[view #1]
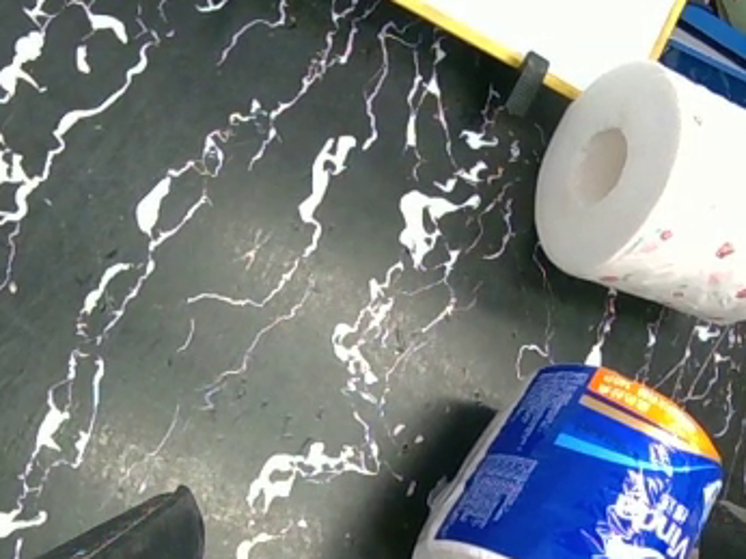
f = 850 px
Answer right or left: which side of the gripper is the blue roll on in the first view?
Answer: right
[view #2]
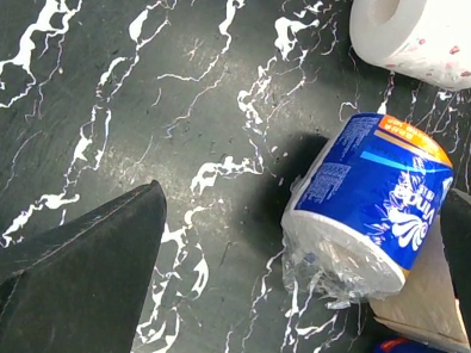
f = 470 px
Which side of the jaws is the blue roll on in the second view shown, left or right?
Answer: right
